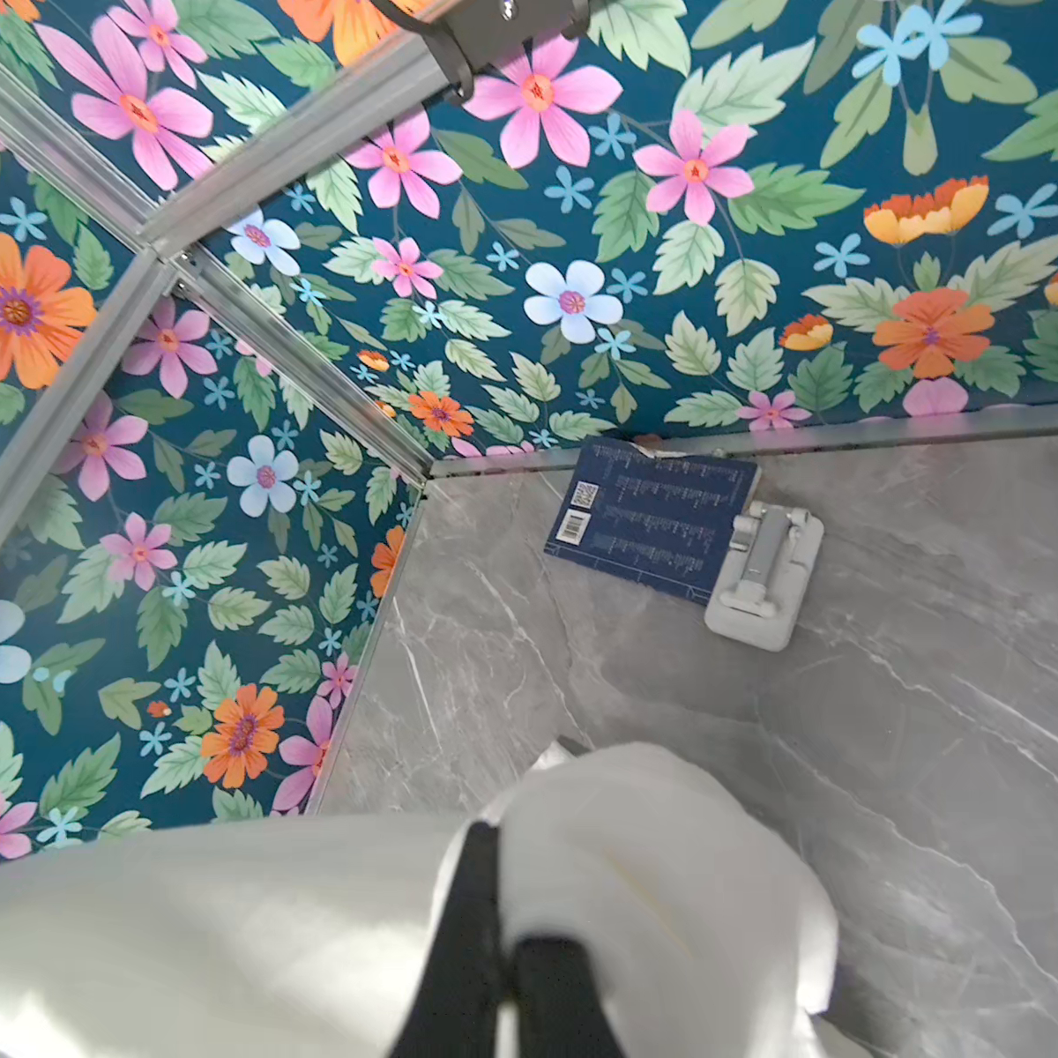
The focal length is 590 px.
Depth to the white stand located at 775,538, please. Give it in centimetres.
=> 47.8
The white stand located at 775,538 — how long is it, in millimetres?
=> 107
